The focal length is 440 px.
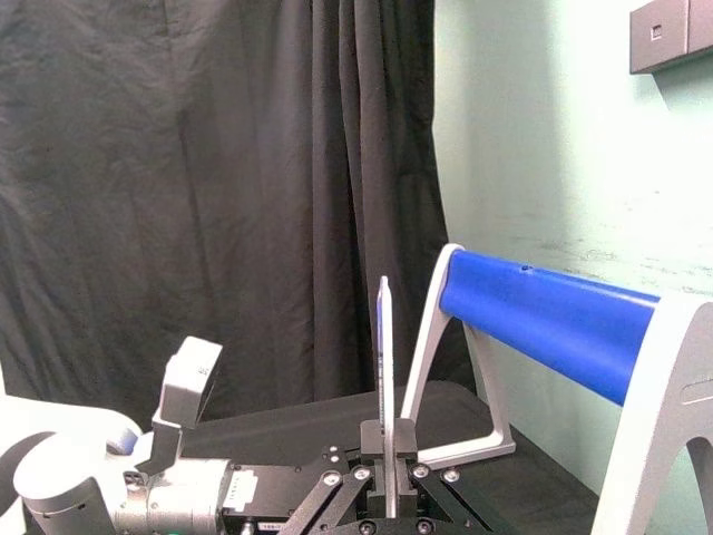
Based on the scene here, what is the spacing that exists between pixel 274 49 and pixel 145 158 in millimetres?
449

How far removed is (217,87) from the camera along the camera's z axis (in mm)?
1122

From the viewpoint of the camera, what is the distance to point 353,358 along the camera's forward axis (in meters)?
1.071

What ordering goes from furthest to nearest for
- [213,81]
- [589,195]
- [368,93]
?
[213,81], [368,93], [589,195]

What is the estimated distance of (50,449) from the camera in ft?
1.092

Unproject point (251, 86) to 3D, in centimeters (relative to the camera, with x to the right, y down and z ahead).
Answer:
(-28.0, -48.1, 111.5)

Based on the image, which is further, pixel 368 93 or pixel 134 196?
pixel 134 196

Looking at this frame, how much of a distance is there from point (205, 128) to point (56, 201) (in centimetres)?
48.2

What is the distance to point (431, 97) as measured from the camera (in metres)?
0.984

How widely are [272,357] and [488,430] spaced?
2.440 feet

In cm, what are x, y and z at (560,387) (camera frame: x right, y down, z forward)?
(41.8, 23.5, 91.1)

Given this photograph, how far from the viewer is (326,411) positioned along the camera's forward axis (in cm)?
69.8

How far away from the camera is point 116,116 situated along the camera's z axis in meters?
1.158

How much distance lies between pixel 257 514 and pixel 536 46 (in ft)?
3.032

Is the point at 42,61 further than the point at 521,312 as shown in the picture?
Yes

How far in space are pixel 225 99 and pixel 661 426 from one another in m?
1.157

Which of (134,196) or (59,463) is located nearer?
(59,463)

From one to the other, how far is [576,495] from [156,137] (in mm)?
1199

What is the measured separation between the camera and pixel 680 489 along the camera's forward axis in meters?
0.674

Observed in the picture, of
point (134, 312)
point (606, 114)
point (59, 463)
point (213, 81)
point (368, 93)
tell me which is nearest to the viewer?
point (59, 463)

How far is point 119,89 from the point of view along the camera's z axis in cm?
114.5

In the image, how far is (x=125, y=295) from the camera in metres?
1.241

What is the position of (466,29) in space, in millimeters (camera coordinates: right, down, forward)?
(263, -613, 1089)
